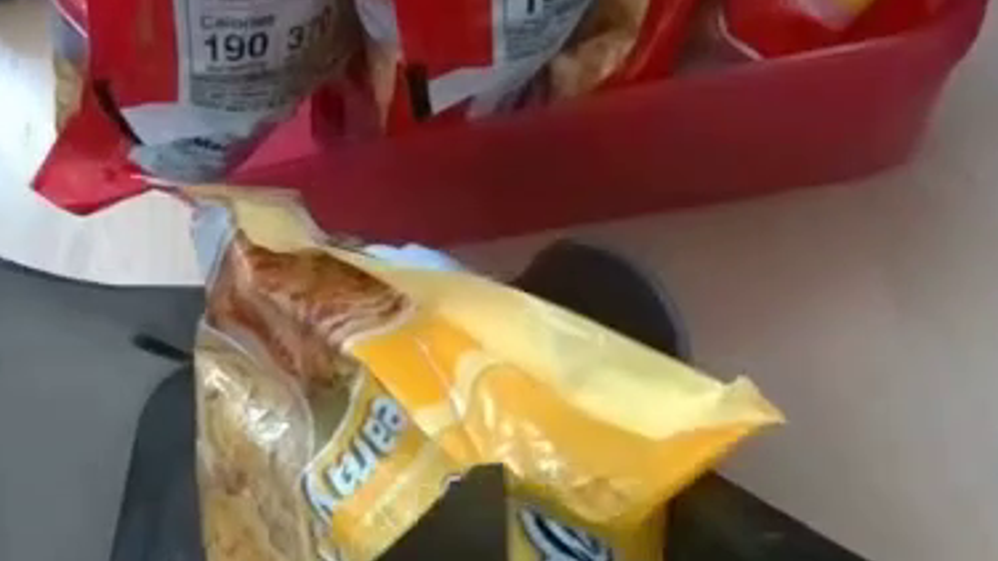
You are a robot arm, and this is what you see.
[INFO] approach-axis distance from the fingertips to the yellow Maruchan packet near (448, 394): 0.3 in
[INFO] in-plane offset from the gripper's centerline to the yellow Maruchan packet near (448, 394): 0.8 in left, then 0.5 in up
